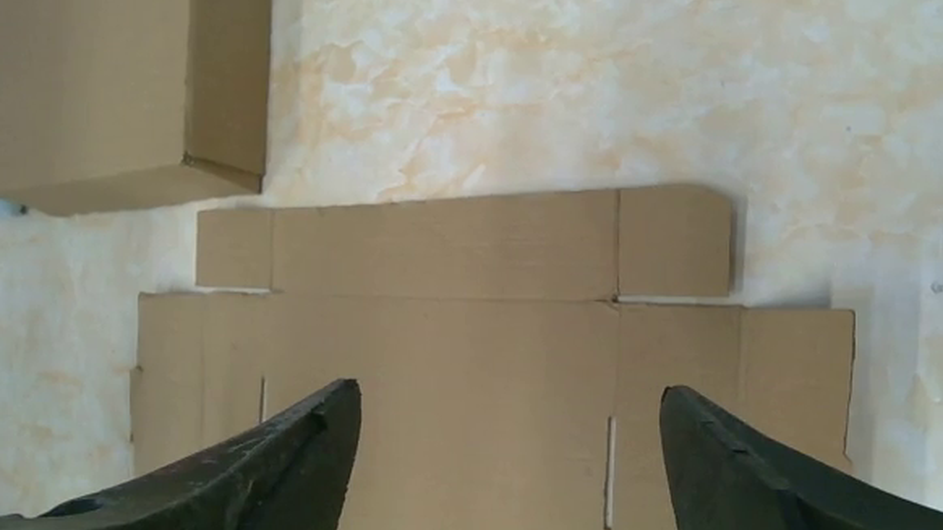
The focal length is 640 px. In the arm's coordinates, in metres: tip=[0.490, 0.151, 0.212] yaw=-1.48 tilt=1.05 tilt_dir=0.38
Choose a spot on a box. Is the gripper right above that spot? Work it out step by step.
Box: at (135, 51)
Where the gripper would land: (676, 395)
Offset right in the picture ≈ -0.344 m
Offset up in the picture ≈ 0.231 m
Picture right, in the arm's axes = (cos(yaw), sin(yaw)) = (cos(-1.48), sin(-1.48)) = (0.091, -0.996)
Picture up, in the arm's axes = (-sin(yaw), cos(yaw)) = (0.996, 0.091)
Move = offset right × picture right + offset up × picture up = -0.344 × (0.091, -0.996) + 0.231 × (0.996, 0.091) = (0.199, 0.364) m
New position = tip + move = (0.490, 0.151) + (0.199, 0.364) = (0.689, 0.515) m
Distance to move = √(0.199² + 0.364²) = 0.415 m
Lined up (within 0.02 m)? 0.415 ≥ 0.02, so no
